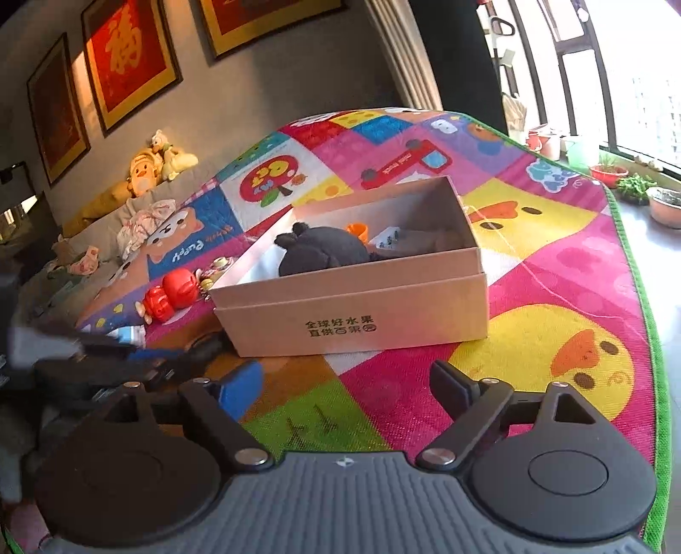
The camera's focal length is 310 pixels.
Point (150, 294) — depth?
Approximately 36.4 centimetres

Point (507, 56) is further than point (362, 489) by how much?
Approximately 106.9 centimetres

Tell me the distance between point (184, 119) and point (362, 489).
Approximately 185.7 centimetres

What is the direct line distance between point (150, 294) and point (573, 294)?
Approximately 46.4 centimetres

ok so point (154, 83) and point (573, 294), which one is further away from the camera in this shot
Point (154, 83)

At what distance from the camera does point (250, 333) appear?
Approximately 24.0 centimetres

